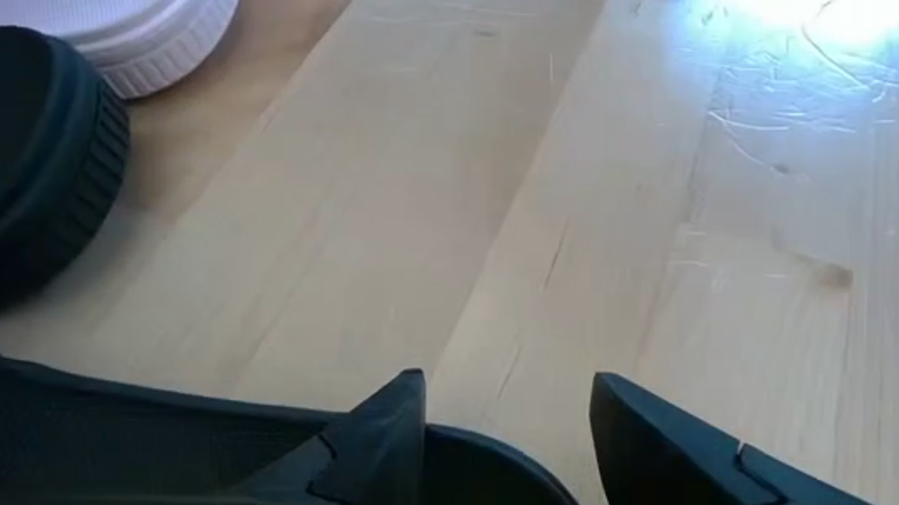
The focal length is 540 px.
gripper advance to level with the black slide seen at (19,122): 5.2 cm
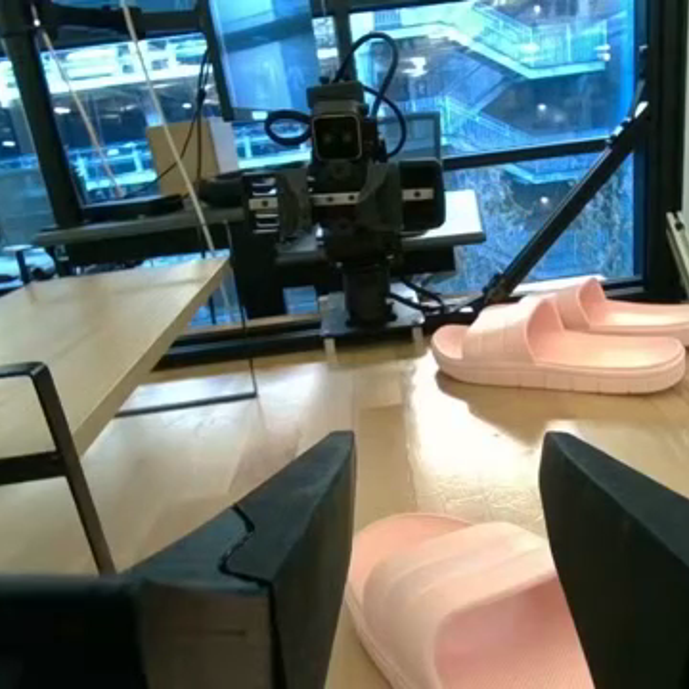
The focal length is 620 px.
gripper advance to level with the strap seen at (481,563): 13.4 cm
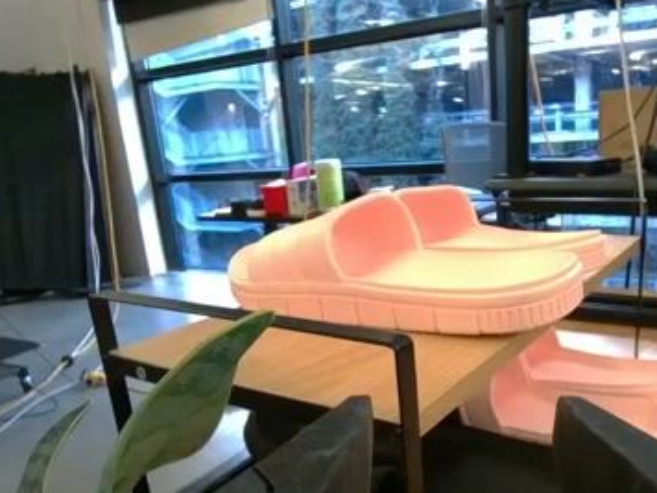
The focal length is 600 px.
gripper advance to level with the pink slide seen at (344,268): 25.0 cm
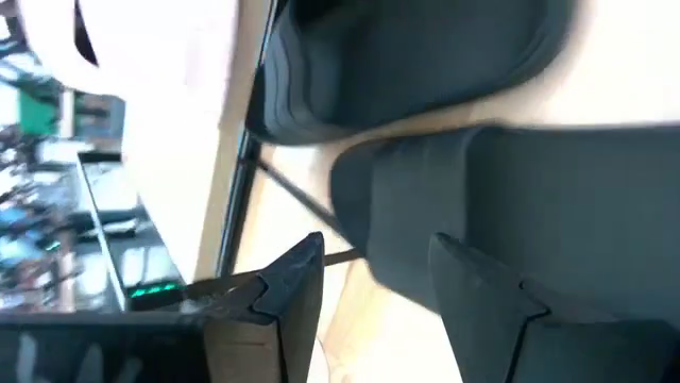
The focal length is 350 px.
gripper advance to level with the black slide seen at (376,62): 16.0 cm
